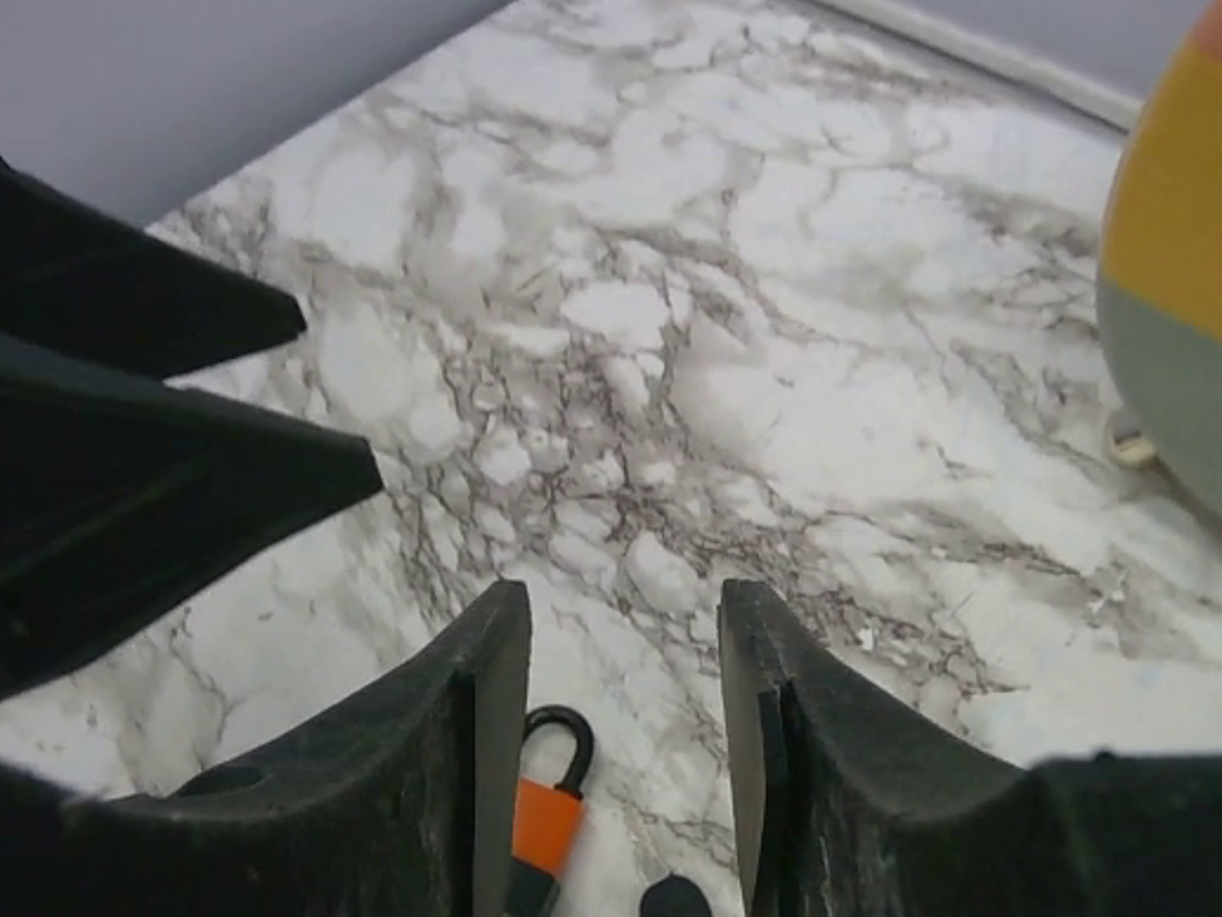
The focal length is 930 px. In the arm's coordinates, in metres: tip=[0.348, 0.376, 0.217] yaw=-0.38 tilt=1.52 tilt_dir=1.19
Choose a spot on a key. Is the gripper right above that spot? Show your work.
Key: at (672, 904)
Spot straight below the gripper: (702, 884)
Error right in the image ≈ -0.009 m
Error up in the image ≈ -0.006 m
Image right, in the arm's axes = (cos(yaw), sin(yaw)) = (cos(-0.38), sin(-0.38)) = (0.929, -0.371)
Image up, in the arm's axes = (-sin(yaw), cos(yaw)) = (0.371, 0.929)
Move = error right × image right + error up × image up = -0.009 × (0.929, -0.371) + (-0.006) × (0.371, 0.929) = (-0.011, -0.002) m
New position = tip + move = (0.348, 0.376) + (-0.011, -0.002) = (0.337, 0.374) m
Length of the move = √((-0.011)² + (-0.002)²) = 0.011 m
Lined up (within 0.02 m)? 0.011 < 0.02, so yes
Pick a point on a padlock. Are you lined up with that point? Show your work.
Padlock: at (547, 818)
Spot straight below the gripper: (702, 884)
Error right in the image ≈ -0.050 m
Error up in the image ≈ 0.019 m
Image right, in the arm's axes = (cos(yaw), sin(yaw)) = (cos(-0.38), sin(-0.38)) = (0.929, -0.371)
Image up, in the arm's axes = (-sin(yaw), cos(yaw)) = (0.371, 0.929)
Move = error right × image right + error up × image up = -0.050 × (0.929, -0.371) + 0.019 × (0.371, 0.929) = (-0.039, 0.036) m
New position = tip + move = (0.348, 0.376) + (-0.039, 0.036) = (0.309, 0.412) m
Length of the move = √((-0.039)² + 0.036²) = 0.053 m
Lined up (within 0.02 m)? 0.053 ≥ 0.02, so no
